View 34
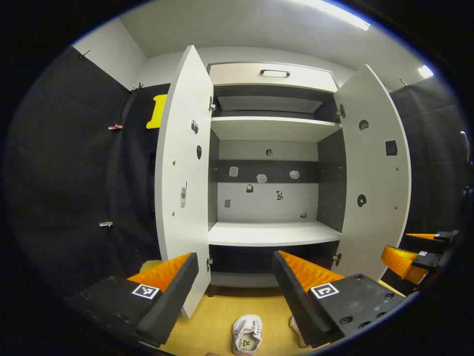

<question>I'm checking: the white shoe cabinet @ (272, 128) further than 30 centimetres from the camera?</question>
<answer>Yes.</answer>
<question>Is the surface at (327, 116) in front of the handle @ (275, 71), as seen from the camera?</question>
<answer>No.</answer>
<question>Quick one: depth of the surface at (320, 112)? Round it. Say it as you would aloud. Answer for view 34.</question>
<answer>Sixty-one centimetres.</answer>
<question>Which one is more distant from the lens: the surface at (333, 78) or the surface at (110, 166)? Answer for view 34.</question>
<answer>The surface at (110, 166).</answer>
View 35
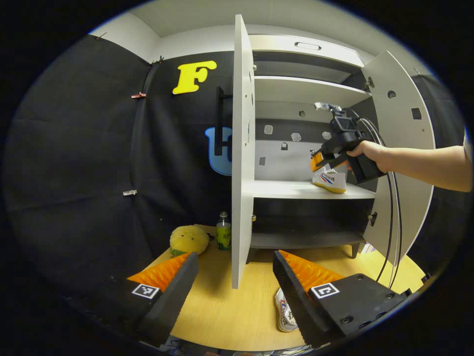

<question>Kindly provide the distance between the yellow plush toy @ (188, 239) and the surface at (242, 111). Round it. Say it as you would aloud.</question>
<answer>Fifty-four centimetres.</answer>
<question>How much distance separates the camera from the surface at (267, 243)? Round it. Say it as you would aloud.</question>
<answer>Forty-eight centimetres.</answer>
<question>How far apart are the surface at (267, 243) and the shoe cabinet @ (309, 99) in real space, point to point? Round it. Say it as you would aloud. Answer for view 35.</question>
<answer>Seventy-one centimetres.</answer>
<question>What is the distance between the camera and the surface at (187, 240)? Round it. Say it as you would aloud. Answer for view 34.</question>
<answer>Thirty-one centimetres.</answer>
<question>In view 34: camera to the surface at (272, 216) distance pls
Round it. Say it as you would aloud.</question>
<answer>Seventy-two centimetres.</answer>
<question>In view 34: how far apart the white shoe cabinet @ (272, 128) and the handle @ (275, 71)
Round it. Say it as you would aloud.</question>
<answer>Twenty-seven centimetres.</answer>
